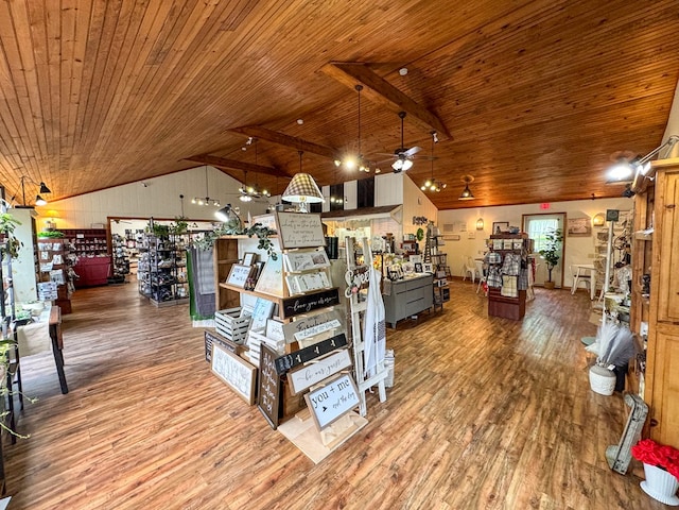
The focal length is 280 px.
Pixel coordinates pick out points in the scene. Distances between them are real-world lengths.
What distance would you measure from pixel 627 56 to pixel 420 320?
14.8 ft

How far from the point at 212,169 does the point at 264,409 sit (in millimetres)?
11487

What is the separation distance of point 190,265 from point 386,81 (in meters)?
3.78

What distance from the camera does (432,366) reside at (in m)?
3.42

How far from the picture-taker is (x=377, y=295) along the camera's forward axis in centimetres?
259

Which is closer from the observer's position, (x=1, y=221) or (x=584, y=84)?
(x=1, y=221)

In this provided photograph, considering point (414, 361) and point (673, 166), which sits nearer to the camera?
point (673, 166)

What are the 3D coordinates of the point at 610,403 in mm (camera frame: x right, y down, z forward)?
(2511, 1371, 2639)

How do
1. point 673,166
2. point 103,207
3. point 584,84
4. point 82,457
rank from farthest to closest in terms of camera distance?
point 103,207
point 584,84
point 82,457
point 673,166

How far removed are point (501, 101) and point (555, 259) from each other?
19.0 feet

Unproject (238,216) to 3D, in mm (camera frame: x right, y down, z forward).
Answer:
(-992, -379, 2789)

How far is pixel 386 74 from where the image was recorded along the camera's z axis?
421 centimetres

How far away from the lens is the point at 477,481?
5.94 feet

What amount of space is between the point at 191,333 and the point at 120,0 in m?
4.27

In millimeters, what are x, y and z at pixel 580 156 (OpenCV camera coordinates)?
(4852, -1973, 5727)

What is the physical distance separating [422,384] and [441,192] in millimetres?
6999

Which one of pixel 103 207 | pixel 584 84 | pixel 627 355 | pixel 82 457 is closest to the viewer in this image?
pixel 82 457

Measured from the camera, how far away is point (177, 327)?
4922mm

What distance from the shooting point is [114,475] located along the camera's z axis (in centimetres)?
188

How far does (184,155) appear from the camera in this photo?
24.1 ft

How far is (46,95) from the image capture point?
2.35 meters

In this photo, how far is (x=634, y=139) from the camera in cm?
493

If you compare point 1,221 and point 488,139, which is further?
point 488,139
